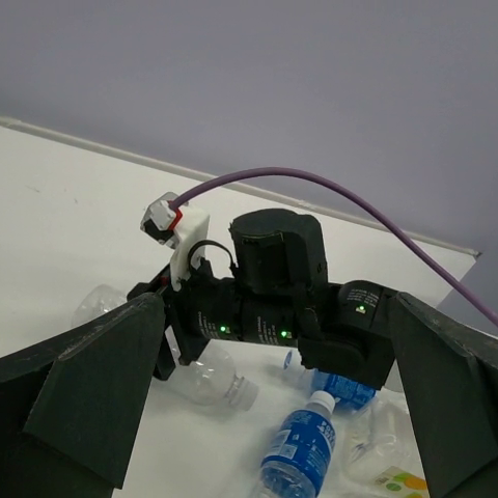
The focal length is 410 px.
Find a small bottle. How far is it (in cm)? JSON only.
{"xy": [295, 464], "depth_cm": 38.4}
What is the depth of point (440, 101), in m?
0.752
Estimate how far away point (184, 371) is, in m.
0.463
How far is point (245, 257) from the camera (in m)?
0.314
